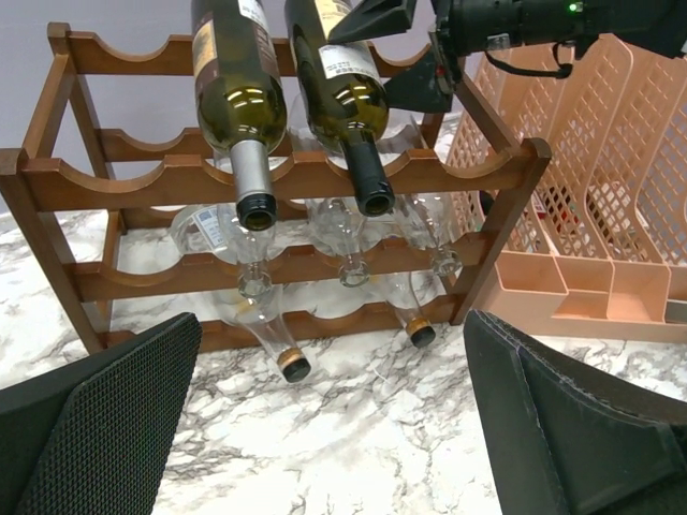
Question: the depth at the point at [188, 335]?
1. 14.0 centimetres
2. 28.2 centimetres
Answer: 1.

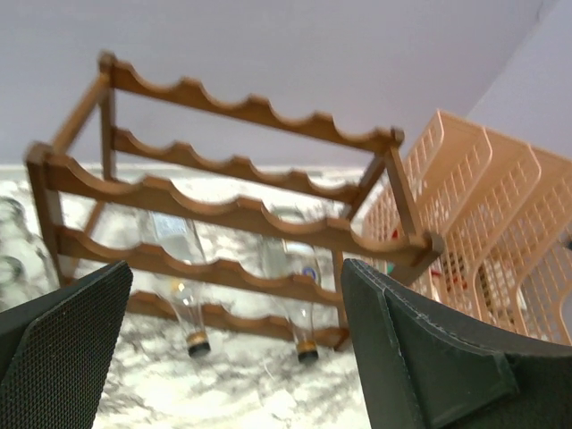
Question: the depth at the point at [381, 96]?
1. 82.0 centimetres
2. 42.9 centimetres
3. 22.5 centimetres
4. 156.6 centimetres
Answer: 1.

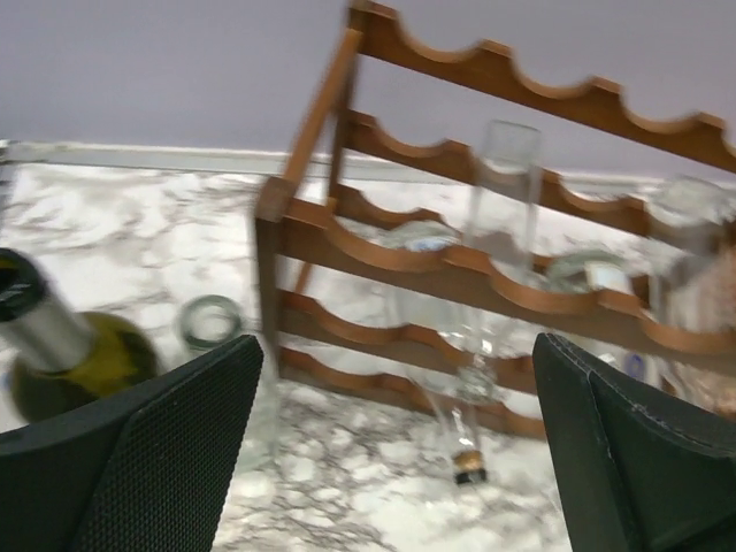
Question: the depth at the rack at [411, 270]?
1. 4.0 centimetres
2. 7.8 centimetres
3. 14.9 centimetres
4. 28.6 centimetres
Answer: 4.

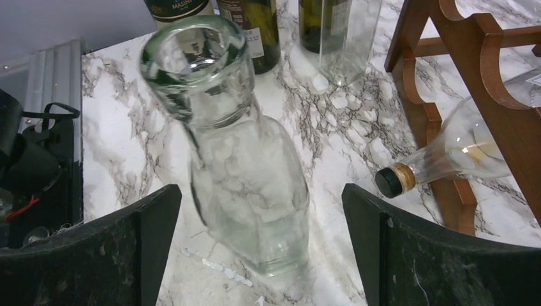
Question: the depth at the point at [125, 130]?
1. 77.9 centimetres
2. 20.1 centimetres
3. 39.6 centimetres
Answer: 3.

